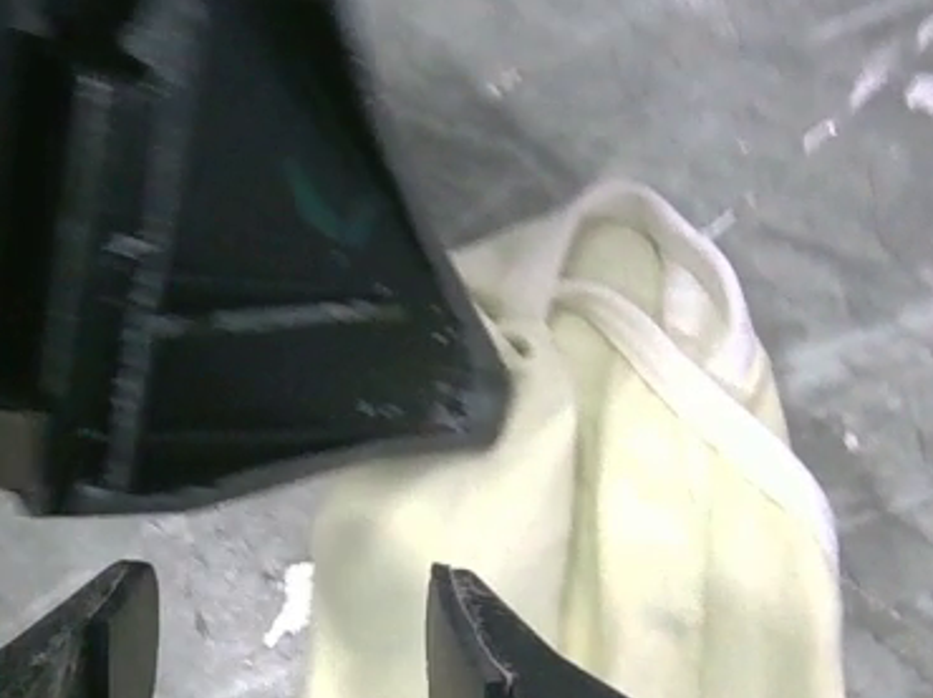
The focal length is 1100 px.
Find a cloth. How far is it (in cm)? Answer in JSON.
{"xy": [639, 520], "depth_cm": 18.4}
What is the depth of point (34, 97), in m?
0.11
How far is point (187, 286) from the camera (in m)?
0.14
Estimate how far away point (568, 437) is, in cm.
19.2
